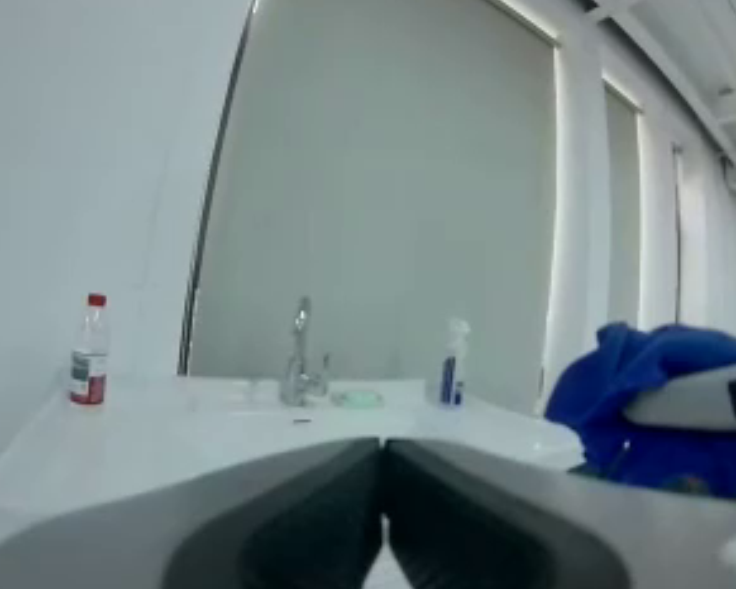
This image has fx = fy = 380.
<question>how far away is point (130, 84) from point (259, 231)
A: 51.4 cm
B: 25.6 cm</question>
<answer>A</answer>
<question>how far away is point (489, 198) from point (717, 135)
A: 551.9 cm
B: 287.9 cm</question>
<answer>B</answer>
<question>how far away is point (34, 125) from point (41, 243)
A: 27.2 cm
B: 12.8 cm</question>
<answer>A</answer>
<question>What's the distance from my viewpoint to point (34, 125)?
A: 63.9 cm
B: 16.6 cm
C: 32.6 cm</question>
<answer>A</answer>
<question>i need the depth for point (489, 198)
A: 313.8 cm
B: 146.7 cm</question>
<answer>B</answer>
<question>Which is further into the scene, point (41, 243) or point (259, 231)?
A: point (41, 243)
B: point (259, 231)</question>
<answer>B</answer>
